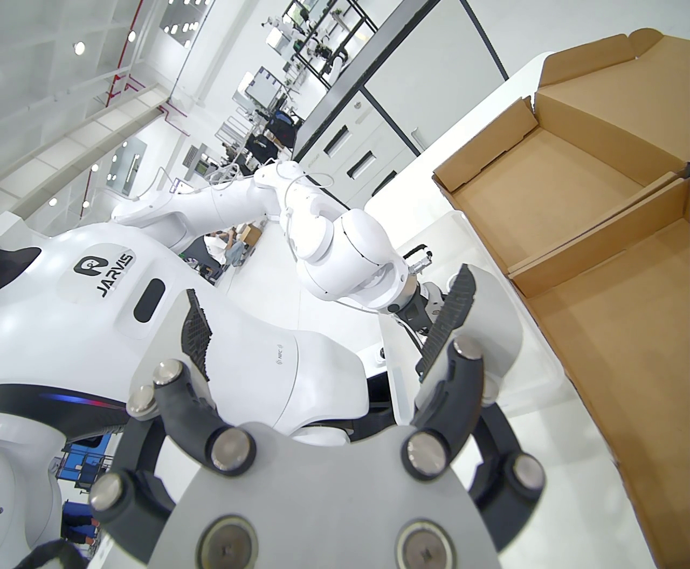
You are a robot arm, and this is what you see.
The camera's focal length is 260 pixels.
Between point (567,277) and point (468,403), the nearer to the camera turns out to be point (468,403).
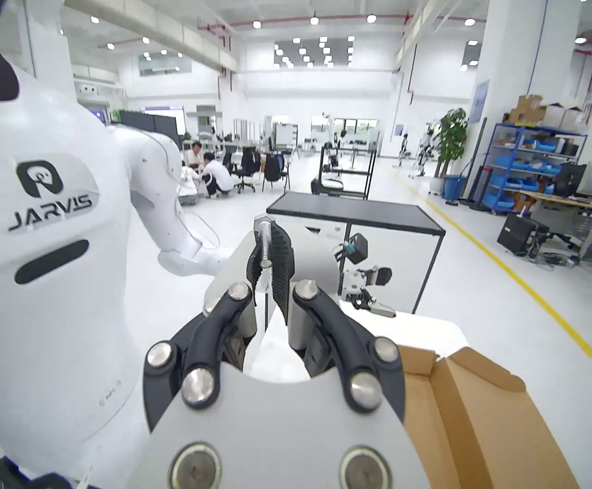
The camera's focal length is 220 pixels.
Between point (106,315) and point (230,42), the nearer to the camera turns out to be point (106,315).
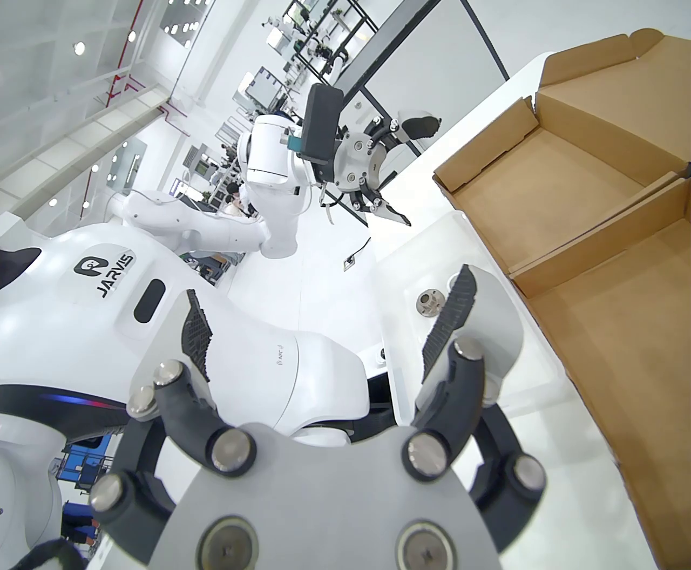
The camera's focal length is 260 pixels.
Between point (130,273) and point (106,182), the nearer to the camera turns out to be point (130,273).
